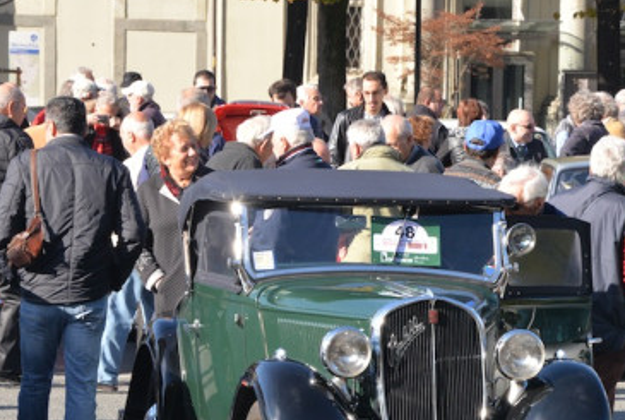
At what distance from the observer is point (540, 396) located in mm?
8379

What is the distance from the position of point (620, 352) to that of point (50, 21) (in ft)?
147

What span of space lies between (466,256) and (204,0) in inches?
1806

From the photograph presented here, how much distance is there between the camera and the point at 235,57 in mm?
54563

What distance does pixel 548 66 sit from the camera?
198ft

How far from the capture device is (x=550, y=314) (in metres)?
9.57

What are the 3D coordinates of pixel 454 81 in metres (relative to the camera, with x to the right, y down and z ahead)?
(4.23, -3.82, 57.65)

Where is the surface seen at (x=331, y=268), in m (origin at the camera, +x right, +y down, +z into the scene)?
(0.09, 0.27, 8.99)

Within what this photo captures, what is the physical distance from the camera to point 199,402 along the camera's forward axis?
952 cm

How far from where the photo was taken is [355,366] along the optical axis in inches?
321

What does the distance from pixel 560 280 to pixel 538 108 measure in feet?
167

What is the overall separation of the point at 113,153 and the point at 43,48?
128ft

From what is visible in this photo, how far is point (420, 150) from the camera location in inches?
558

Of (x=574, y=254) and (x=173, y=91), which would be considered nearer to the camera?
(x=574, y=254)

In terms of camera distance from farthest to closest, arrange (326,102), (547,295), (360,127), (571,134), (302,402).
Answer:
(326,102), (571,134), (360,127), (547,295), (302,402)

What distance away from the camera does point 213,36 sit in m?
54.4

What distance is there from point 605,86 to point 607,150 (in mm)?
22736

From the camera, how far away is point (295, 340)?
8541 millimetres

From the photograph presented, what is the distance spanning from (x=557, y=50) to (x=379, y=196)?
51.8 metres

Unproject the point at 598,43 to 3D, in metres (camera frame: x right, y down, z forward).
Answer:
(4.94, -2.88, 33.41)

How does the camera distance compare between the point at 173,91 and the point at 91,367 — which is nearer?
the point at 91,367

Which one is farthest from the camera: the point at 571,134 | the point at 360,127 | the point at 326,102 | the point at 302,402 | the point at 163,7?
the point at 163,7

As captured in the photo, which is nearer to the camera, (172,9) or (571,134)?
(571,134)
